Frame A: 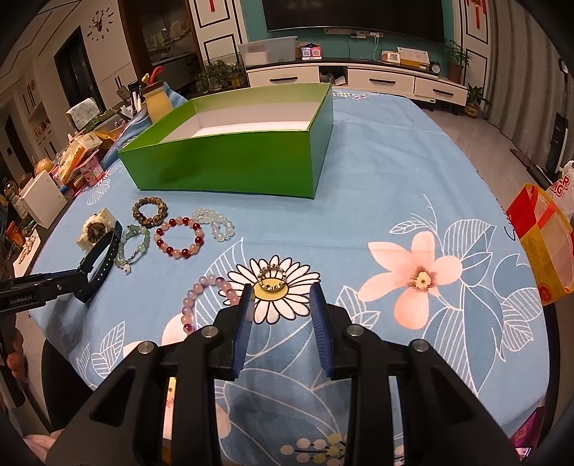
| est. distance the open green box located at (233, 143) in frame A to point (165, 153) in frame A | 9.6 cm |
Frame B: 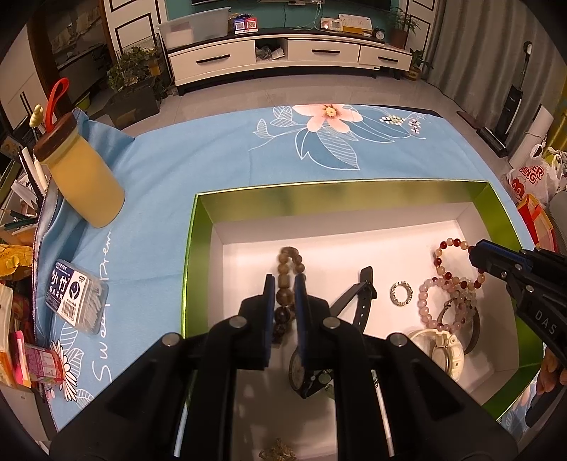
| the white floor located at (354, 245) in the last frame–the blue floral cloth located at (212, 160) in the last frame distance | 19.4 cm |
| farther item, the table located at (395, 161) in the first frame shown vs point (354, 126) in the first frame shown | Point (354, 126) in the first frame shown |
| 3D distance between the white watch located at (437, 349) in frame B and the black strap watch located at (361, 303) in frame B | 8.4 cm |
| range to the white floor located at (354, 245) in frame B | 19.1 cm |
